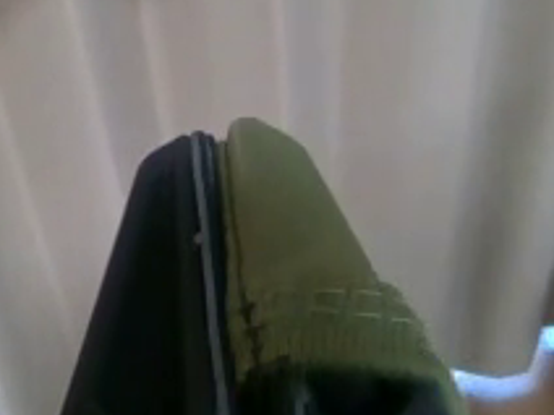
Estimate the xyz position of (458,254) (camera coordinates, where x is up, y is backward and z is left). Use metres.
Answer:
(-0.058, -1.137, -0.224)

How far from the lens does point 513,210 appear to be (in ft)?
3.715

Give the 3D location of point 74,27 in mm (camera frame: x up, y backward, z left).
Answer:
(149, -684, 168)

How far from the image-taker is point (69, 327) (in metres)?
0.956

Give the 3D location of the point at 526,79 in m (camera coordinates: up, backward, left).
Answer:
(0.145, -1.007, -0.273)

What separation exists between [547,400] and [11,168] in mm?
928

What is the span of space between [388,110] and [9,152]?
41.7cm

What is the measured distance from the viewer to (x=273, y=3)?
76.4cm

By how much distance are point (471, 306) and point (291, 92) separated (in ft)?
1.778

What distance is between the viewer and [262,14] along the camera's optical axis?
0.774 m

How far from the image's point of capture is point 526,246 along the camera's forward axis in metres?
1.176

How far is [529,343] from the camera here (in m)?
1.319

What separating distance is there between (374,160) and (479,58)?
0.159m

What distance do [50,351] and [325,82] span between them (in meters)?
0.428

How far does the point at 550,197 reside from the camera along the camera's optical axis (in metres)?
1.123

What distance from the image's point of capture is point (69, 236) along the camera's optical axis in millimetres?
859

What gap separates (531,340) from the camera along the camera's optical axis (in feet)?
4.316

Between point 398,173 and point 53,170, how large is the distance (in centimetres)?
41.4

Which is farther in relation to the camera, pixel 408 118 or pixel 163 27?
pixel 408 118
